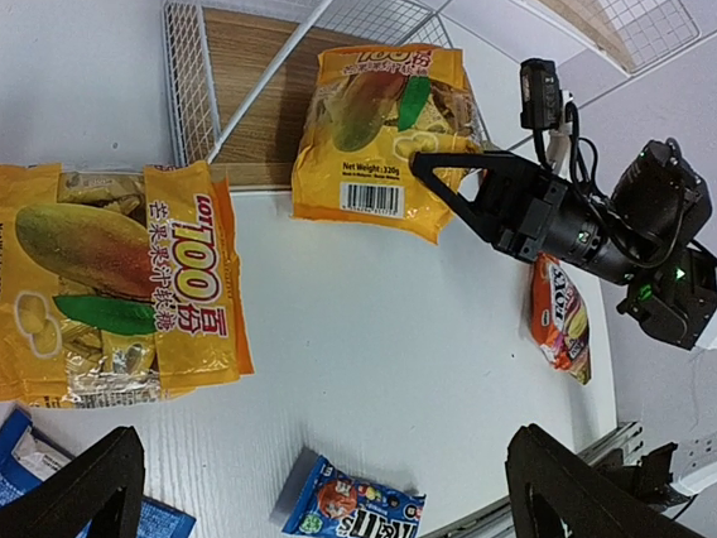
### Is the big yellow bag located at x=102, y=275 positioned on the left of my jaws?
Yes.

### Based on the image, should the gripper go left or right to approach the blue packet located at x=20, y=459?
left

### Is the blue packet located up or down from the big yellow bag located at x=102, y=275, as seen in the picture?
down

